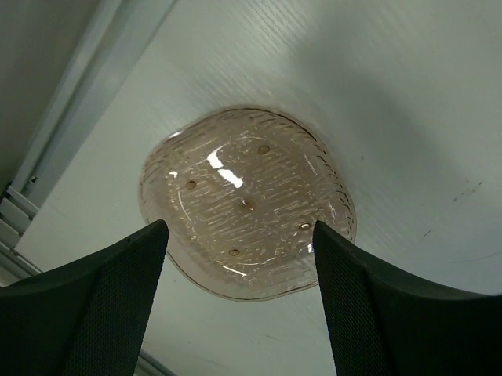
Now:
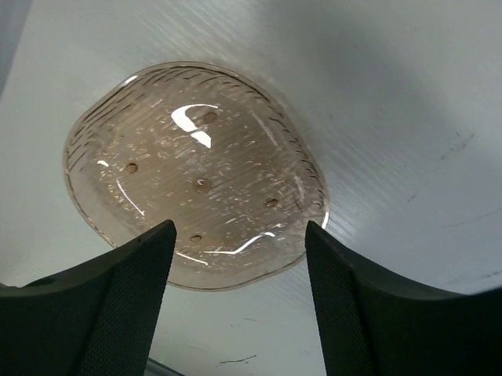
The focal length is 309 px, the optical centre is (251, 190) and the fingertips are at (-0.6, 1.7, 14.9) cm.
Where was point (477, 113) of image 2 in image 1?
[483, 165]
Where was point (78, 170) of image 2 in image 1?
[149, 182]
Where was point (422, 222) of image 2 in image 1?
[436, 256]
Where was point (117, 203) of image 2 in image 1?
[172, 214]
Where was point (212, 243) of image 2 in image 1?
[248, 257]
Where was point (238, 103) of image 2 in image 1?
[289, 140]
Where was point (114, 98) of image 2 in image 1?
[190, 128]
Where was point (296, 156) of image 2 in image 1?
[332, 187]
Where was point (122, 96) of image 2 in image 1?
[197, 127]
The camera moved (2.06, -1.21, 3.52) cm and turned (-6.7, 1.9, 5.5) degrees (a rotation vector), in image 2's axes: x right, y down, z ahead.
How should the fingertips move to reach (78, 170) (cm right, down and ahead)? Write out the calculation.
In image 1: (149, 182)
Lens distortion: small
With the camera's turn undone = (149, 182) rotated by (6.7, -1.9, -5.5) degrees = (135, 156)
Shift in x = 135 − 78 = 57 px
Pixels from centre = 135 − 251 = -116 px
Depth = (focal length × move right − pixels from centre × move ahead) / shift = (309 × 2.06 − (-116) × 3.52) / 57 = (636.54 − (-408.32)) / 57 = 1044.86 / 57 = 18.3 cm
Right of the camera = (x − centre x) × depth / focal length = (78 − 251) × 18.3 / 309 = -10.2 cm
Down from the camera = (y − centre y) × depth / focal length = (170 − 190) × 18.3 / 309 = -1.2 cm
From the fingertips = (right, down, depth) − fingertips = (-10.2, -1.2, 18.3) − (-0.6, 1.7, 14.9) = (-9.6, -2.9, 3.4) cm
Between the fingers? no
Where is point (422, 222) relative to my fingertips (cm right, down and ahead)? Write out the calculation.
In image 1: (436, 256)
Lens distortion: small
With the camera's turn undone = (436, 256) rotated by (6.7, -1.9, -5.5) degrees = (423, 201)
Shift in y = 201 − 222 = -21 px
Pixels from centre = 201 − 190 = 11 px
Depth = (focal length × move down − pixels from centre × move ahead) / shift = (309 × (-1.21) − 11 × 3.52) / (-21) = (-373.89 − 38.72) / (-21) = -412.61 / (-21) = 19.6 cm
Right of the camera = (x − centre x) × depth / focal length = (422 − 251) × 19.6 / 309 = 10.8 cm
Down from the camera = (y − centre y) × depth / focal length = (222 − 190) × 19.6 / 309 = 2.0 cm
From the fingertips = (right, down, depth) − fingertips = (10.8, 2.0, 19.6) − (-0.6, 1.7, 14.9) = (11.4, 0.3, 4.7) cm
Between the fingers? no
